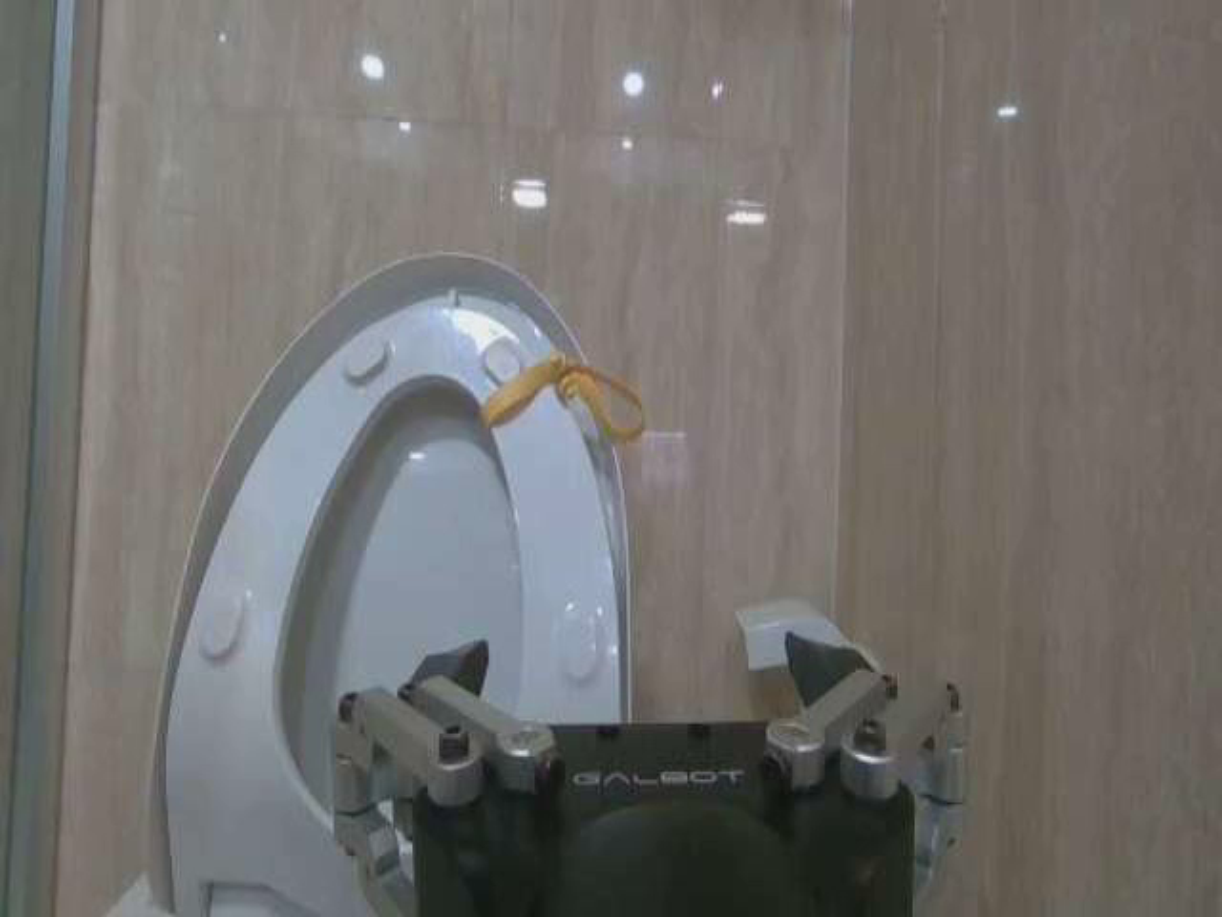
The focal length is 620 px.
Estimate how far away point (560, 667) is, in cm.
48.6
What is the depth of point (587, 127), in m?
0.729
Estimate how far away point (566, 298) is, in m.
0.709
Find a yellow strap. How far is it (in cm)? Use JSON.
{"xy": [575, 381], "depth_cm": 55.0}
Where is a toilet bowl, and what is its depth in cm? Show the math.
Position in the image: (379, 530)
Opposite edges: (188, 564), (627, 634)
Size in the image = sqrt((627 - 188)^2 + (634 - 564)^2) = 445 px
True size ≈ 37.7 cm
Depth = focal length * true size / size in the image = 620 * 37.7 / 445 = 52.5 cm
